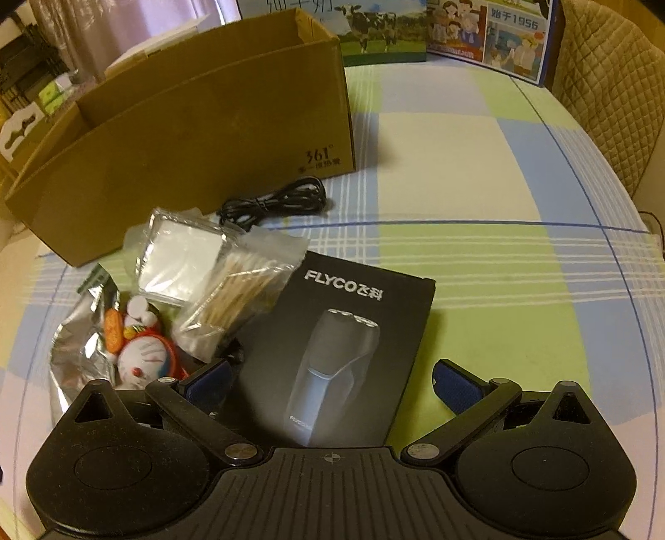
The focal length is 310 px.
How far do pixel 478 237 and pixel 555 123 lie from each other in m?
0.265

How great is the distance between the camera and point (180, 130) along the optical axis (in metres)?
0.186

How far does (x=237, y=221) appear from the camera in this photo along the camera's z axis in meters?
0.253

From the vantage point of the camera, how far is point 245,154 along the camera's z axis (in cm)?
22.3

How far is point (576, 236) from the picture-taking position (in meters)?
0.206

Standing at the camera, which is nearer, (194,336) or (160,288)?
(194,336)

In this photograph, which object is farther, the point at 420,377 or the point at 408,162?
the point at 408,162

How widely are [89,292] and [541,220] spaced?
380mm

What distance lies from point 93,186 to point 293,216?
0.181 meters

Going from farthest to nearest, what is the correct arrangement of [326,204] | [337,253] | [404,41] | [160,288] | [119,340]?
[404,41] > [326,204] > [337,253] > [160,288] > [119,340]

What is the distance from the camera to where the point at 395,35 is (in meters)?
0.349

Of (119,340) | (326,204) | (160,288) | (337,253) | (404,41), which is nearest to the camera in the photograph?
(119,340)

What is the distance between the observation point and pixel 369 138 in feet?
0.966

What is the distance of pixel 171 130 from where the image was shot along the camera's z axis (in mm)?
183

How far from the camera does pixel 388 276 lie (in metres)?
0.161

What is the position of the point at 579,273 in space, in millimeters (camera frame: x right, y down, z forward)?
(197, -11, 189)

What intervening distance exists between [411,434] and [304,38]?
0.376m

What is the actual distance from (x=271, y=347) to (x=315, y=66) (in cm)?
18.2

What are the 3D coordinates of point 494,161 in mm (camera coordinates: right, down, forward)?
(161, -124, 259)

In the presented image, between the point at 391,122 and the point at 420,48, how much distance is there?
8.48 inches

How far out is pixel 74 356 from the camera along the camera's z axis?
0.557 feet

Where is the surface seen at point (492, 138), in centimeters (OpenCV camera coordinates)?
(17.4, -16.1, 27.7)
